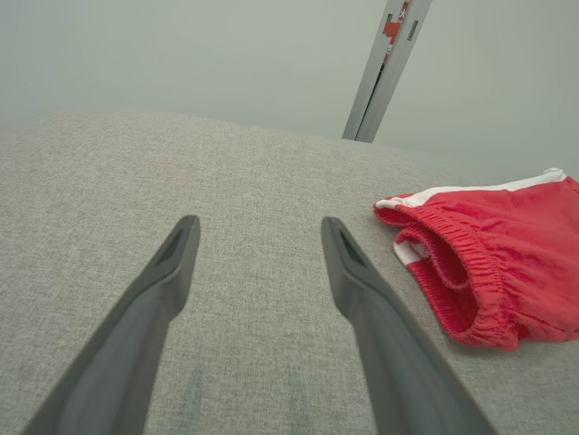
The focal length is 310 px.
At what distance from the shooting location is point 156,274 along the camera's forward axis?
0.075 m

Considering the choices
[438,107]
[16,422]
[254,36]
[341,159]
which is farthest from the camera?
[438,107]

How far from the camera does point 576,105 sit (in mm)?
699

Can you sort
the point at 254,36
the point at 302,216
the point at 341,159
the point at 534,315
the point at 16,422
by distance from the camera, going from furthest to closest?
the point at 254,36
the point at 341,159
the point at 302,216
the point at 534,315
the point at 16,422

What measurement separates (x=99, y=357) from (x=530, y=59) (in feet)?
2.796

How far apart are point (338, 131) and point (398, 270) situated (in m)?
0.546

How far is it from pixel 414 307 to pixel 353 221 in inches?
3.21

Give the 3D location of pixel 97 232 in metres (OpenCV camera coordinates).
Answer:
(-0.134, 0.011, 0.196)

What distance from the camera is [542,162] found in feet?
2.588

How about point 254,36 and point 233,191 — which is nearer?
point 233,191

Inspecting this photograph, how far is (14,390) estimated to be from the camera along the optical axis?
12.3cm

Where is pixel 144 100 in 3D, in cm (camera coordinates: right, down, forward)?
(-33.2, -27.2, 65.1)

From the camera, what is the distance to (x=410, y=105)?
68.9 cm

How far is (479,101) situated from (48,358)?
32.66 inches

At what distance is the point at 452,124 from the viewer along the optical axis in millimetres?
719

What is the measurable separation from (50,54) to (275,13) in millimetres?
496

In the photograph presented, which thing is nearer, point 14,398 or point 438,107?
point 14,398

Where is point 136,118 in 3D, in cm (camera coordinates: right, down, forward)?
(-18.4, -12.1, 34.2)

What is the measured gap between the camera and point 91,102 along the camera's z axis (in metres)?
0.647

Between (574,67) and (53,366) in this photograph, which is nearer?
(53,366)

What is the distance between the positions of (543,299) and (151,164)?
0.987 ft

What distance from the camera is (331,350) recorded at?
17.4cm

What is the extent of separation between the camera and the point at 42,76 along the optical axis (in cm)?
60.2
